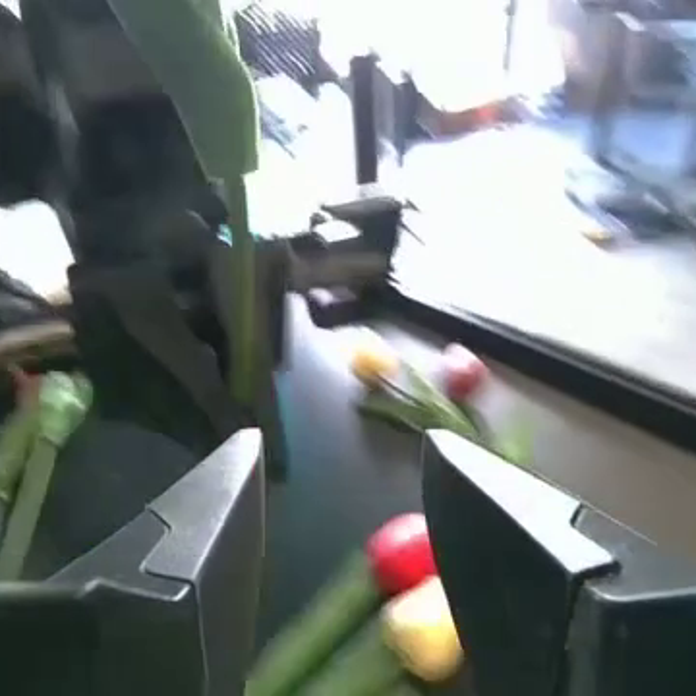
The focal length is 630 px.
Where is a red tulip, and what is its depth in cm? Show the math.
Location: (399, 548)
Opposite edges: (390, 520), (412, 586)
Span in the image = √((412 - 390)² + (586 - 520)²) = 70 px
True span ≈ 3.9 cm
Depth = focal length · true span / span in the image = 630 · 3.9 / 70 = 35.1 cm
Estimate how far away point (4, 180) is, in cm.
29.0
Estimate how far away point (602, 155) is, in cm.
359.0
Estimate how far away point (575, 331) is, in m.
2.23
